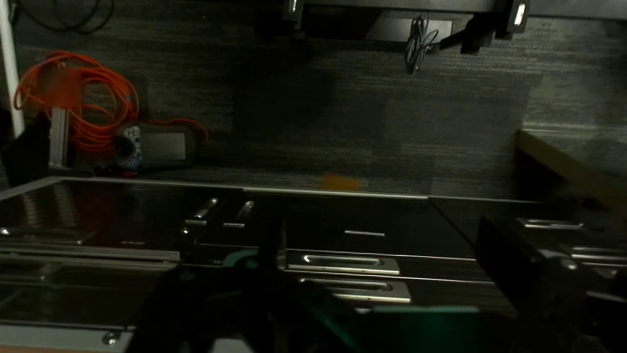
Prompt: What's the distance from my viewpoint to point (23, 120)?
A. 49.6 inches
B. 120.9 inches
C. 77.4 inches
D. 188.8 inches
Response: A.

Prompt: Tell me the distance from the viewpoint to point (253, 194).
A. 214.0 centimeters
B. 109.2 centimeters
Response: B.

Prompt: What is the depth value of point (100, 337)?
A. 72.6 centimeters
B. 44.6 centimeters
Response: B.

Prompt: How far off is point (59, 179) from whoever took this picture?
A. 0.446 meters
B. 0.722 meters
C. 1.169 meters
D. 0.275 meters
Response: C.

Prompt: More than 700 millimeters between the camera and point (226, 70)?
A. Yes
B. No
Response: A.

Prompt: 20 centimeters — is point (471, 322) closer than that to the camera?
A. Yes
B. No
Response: A.

